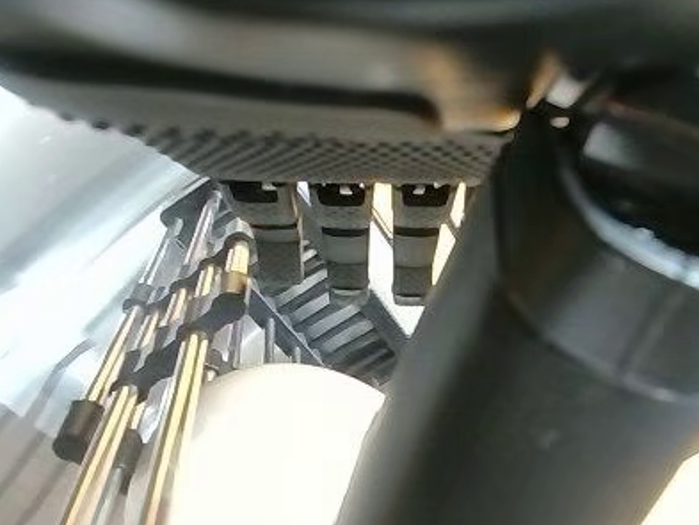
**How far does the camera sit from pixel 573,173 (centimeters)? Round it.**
Roughly 5 centimeters

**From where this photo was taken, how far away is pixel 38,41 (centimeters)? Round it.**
Roughly 5 centimeters

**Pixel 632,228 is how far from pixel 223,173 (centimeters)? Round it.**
Roughly 6 centimeters

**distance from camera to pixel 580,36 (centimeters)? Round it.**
Roughly 5 centimeters

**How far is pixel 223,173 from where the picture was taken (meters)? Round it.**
Roughly 0.09 meters

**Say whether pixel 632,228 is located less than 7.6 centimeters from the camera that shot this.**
Yes

